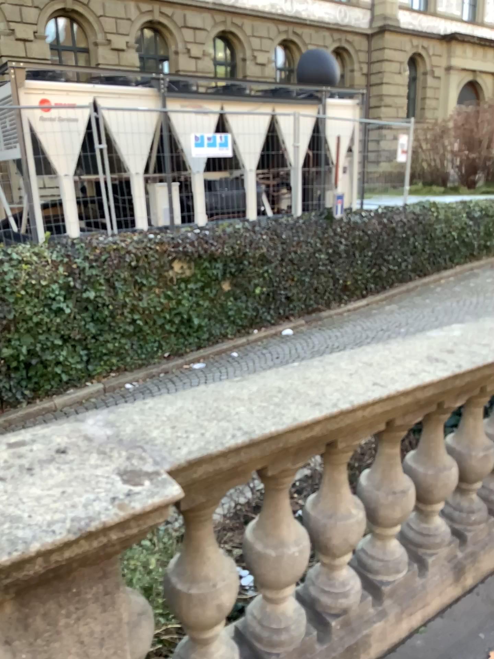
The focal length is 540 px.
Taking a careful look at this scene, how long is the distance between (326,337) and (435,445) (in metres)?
0.59

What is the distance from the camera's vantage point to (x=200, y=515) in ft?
4.48

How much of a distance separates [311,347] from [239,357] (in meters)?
0.26

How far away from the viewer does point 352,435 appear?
1.56 m

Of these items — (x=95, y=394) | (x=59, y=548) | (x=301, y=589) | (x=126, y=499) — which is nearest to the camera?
(x=59, y=548)

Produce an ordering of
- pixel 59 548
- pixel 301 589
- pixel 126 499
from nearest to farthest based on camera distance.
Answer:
pixel 59 548 < pixel 126 499 < pixel 301 589

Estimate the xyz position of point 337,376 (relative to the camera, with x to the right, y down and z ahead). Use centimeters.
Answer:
(26, 15, 156)

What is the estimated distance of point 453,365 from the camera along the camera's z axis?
1668mm

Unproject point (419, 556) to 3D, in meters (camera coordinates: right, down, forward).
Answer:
(0.66, 0.89, 2.06)

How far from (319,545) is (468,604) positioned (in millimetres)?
895

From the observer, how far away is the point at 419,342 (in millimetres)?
1857

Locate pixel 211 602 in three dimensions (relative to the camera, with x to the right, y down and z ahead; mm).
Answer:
(-89, 716, 1385)

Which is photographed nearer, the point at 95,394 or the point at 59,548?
the point at 59,548

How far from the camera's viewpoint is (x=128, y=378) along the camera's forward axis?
153 centimetres

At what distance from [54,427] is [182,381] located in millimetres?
410

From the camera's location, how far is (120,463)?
1064 mm

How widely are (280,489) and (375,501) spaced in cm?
50

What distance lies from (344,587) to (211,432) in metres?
0.95

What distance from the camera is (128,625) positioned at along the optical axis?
3.67 ft

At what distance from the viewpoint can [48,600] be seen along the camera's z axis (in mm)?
995

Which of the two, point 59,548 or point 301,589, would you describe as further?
point 301,589

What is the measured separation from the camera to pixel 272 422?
4.15 ft
